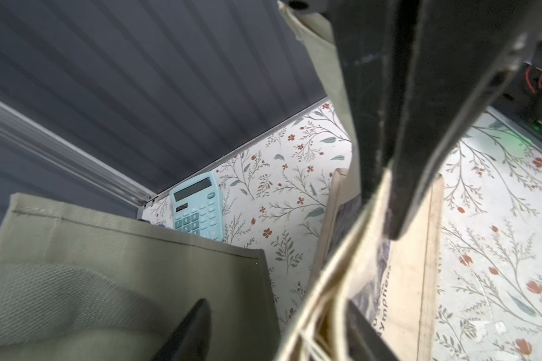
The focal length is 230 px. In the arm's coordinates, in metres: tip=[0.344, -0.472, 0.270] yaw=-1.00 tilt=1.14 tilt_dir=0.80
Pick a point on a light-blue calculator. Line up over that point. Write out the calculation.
Light-blue calculator: at (196, 199)
Where the gripper would land: (365, 338)
Offset right in the image ≈ -0.285 m
Offset up in the image ≈ 0.236 m
Image right, in the arm's axes = (cos(yaw), sin(yaw)) = (cos(-1.00), sin(-1.00)) = (0.540, -0.841)
Image up, in the arm's axes = (-sin(yaw), cos(yaw)) = (0.841, 0.540)
Move = offset right × image right + offset up × image up = -0.285 × (0.540, -0.841) + 0.236 × (0.841, 0.540) = (0.045, 0.367) m
New position = tip + move = (0.344, -0.472) + (0.045, 0.367) = (0.389, -0.105) m
Distance to move = √(0.045² + 0.367²) = 0.370 m
Lined up already (within 0.02 m)? 0.370 ≥ 0.02, so no
